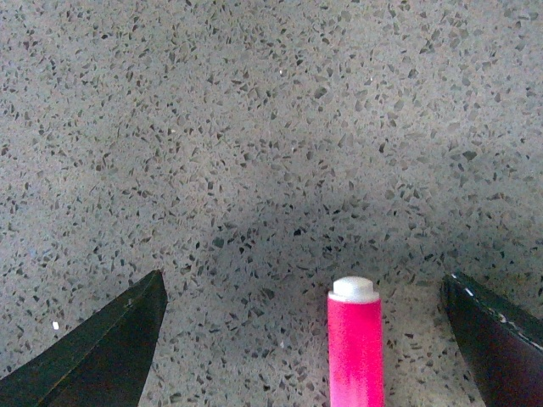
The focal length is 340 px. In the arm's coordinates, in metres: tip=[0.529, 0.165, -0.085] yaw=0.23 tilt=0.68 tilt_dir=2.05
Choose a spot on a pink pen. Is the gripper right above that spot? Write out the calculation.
Pink pen: at (355, 348)
Where the gripper would land: (299, 282)
Gap right in the image ≈ 0.016 m
Gap up in the image ≈ -0.016 m
Image right, in the arm's axes = (cos(yaw), sin(yaw)) = (cos(0.23), sin(0.23)) = (0.974, 0.228)
Image up, in the arm's axes = (-sin(yaw), cos(yaw)) = (-0.228, 0.974)
Move = gap right * image right + gap up * image up = 0.016 * (0.974, 0.228) + (-0.016) * (-0.228, 0.974) = (0.019, -0.012) m
Goal = tip + move = (0.529, 0.165) + (0.019, -0.012) = (0.548, 0.153) m
Distance to move = sqrt(0.019^2 + (-0.012)^2) = 0.022 m
Lined up (within 0.02 m)? 0.022 >= 0.02, so no
